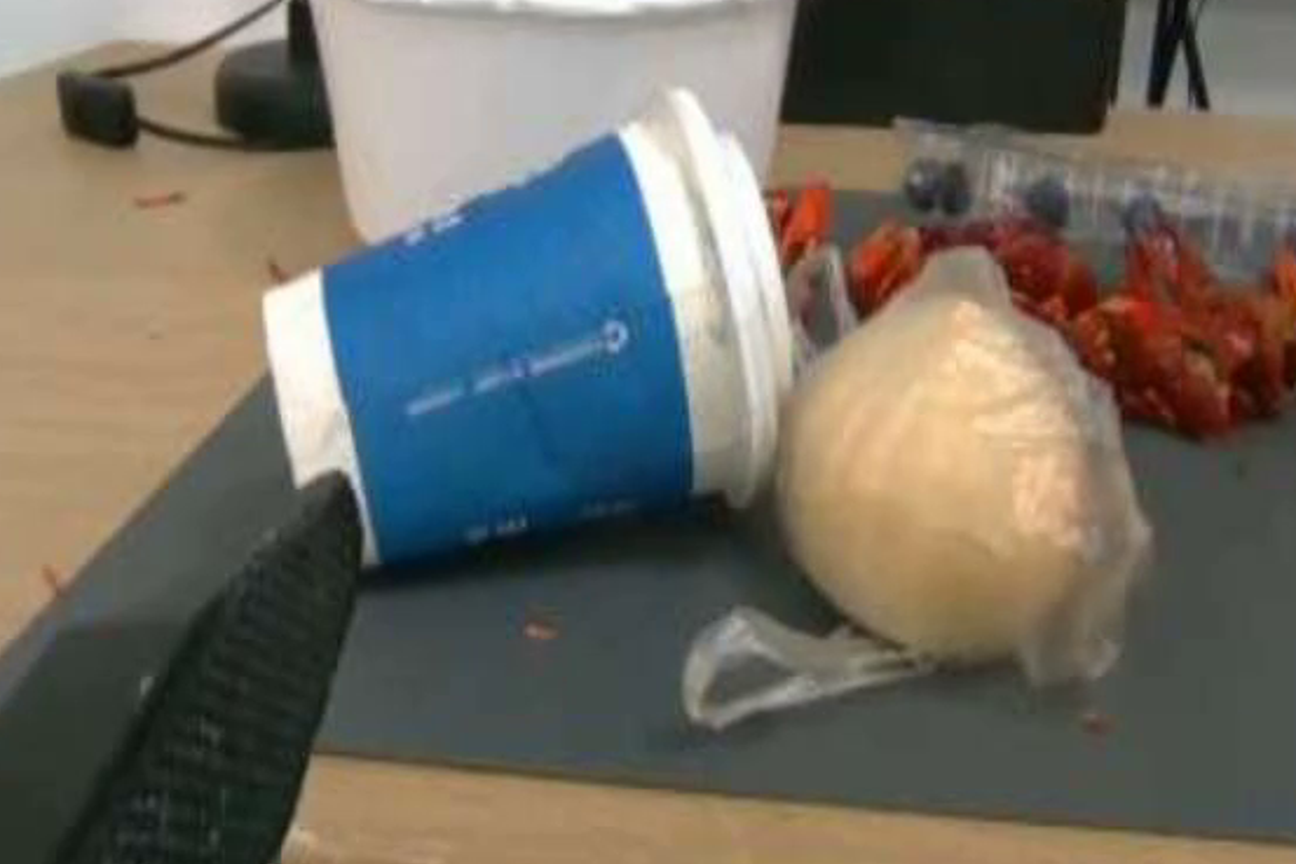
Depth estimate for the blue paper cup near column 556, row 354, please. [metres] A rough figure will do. 0.28 metres.
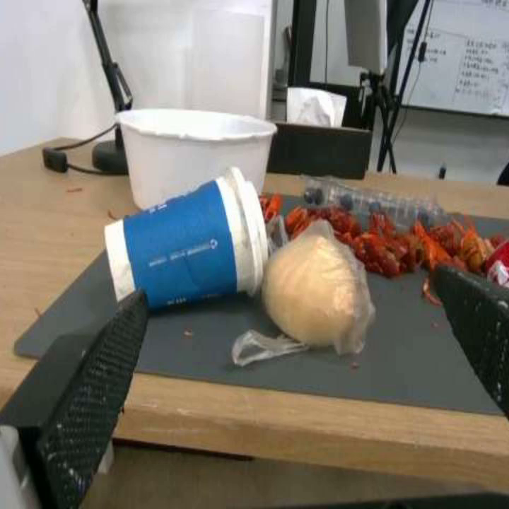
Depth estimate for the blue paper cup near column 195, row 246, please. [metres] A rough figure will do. 0.27 metres.
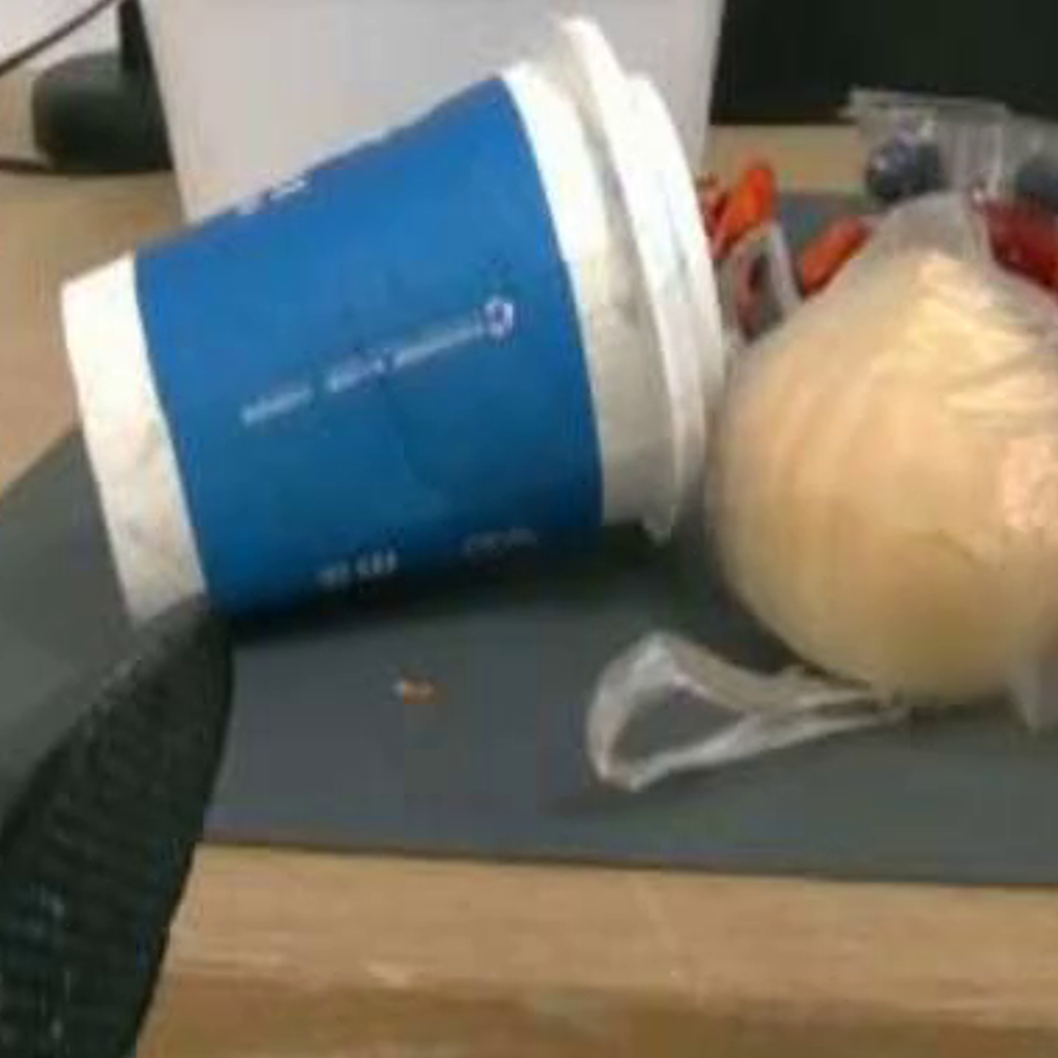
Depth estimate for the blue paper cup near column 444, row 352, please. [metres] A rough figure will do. 0.27 metres.
